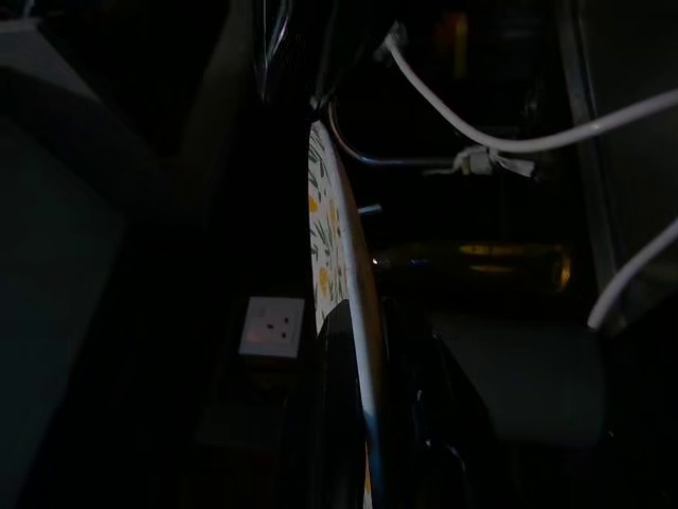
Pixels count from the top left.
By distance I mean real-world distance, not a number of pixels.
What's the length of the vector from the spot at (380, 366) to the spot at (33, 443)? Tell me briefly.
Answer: ~67.0 centimeters
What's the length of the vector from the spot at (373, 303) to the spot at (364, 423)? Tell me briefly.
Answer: ~2.2 centimeters
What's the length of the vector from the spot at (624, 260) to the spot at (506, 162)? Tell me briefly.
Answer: ~17.5 centimeters
